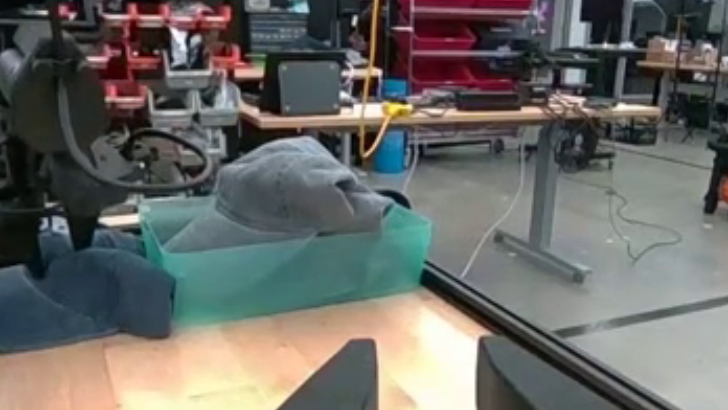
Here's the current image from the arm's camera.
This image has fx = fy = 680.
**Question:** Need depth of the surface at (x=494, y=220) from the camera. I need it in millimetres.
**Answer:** 3910 mm, roughly.

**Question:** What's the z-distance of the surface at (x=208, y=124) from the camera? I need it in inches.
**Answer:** About 90.8 in from the camera.

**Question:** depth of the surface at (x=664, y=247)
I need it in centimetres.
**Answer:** The camera is 350.9 cm from the surface at (x=664, y=247).

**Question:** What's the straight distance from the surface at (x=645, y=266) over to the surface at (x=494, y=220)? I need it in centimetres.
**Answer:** About 92.6 cm, straight-line.

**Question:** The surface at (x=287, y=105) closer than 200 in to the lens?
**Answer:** Yes.

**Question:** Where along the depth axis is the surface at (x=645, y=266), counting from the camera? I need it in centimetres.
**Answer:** 323.1 cm from the camera.

